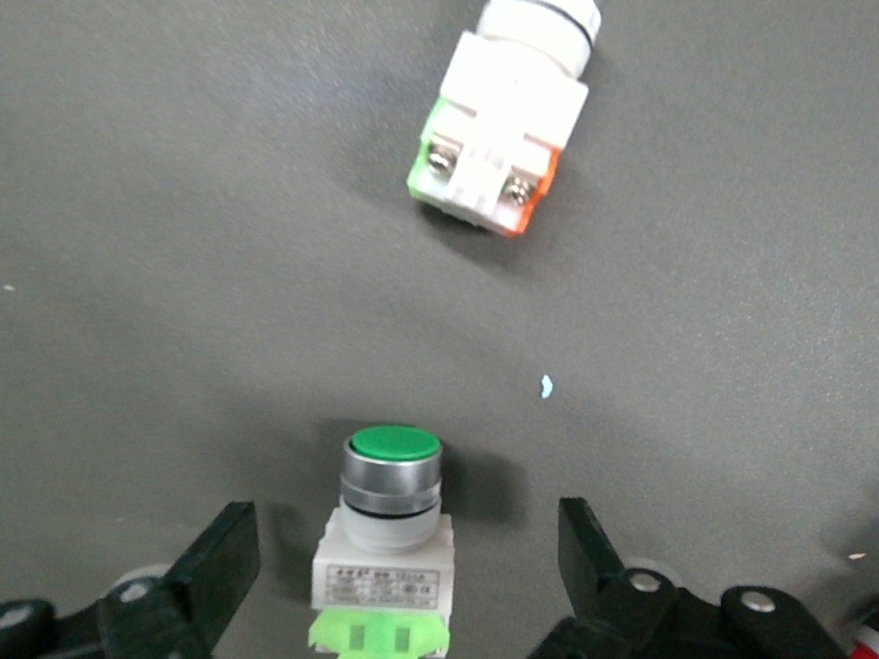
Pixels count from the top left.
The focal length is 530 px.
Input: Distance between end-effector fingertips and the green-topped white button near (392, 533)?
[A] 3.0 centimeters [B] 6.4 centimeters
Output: A
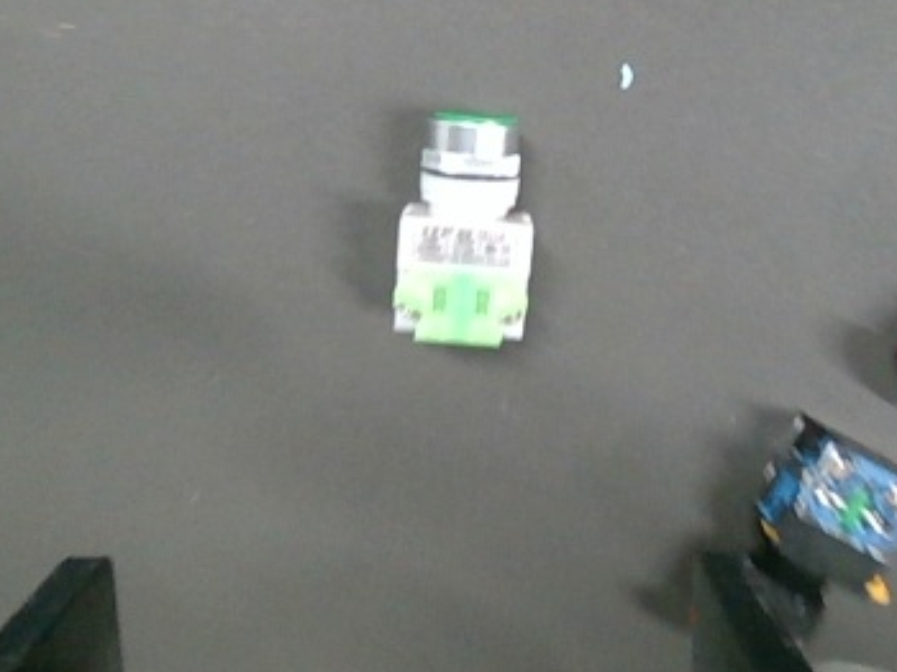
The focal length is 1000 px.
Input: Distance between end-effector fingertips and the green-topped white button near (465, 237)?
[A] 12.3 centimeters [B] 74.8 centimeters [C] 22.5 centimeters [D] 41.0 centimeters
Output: A
